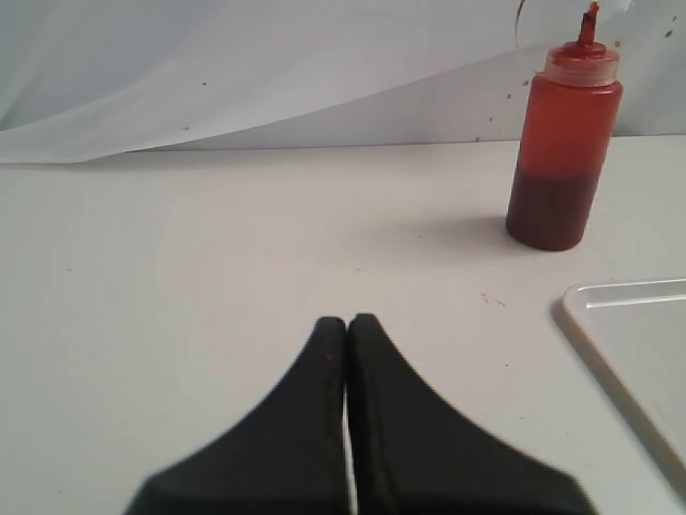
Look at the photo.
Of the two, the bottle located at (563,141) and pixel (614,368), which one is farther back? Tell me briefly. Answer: Looks like the bottle located at (563,141).
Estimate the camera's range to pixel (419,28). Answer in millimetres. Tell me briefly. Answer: The depth is 608 millimetres.
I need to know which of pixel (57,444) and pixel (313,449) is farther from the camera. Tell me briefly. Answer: Pixel (57,444) sits farther back.
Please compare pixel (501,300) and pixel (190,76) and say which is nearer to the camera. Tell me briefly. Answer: Pretty sure it's pixel (501,300).
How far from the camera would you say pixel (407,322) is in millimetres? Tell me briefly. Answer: I'd estimate 405 millimetres.
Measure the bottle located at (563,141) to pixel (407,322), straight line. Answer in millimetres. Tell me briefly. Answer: That's roughly 202 millimetres.
